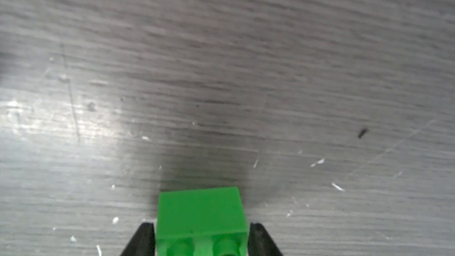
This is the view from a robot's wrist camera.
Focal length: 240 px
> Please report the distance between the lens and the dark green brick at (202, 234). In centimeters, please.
9
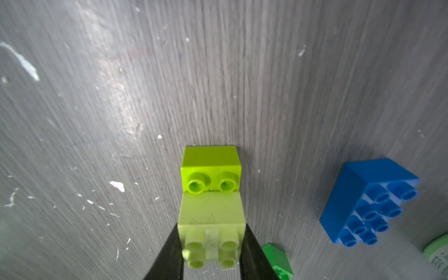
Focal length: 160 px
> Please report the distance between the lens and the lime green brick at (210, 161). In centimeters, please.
8
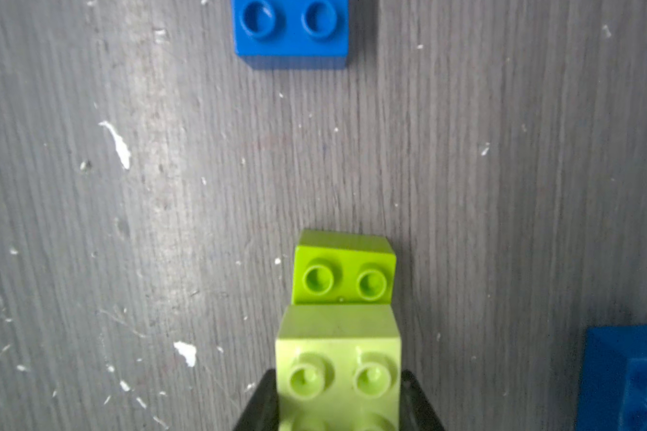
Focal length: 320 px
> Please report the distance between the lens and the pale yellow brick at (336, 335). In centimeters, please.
8
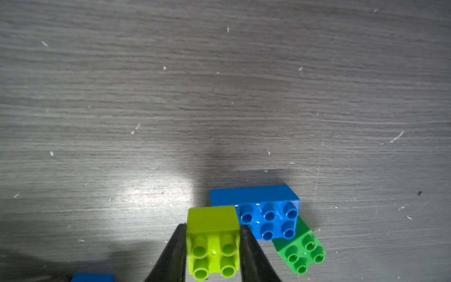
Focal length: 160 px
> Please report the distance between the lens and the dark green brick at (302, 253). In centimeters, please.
13
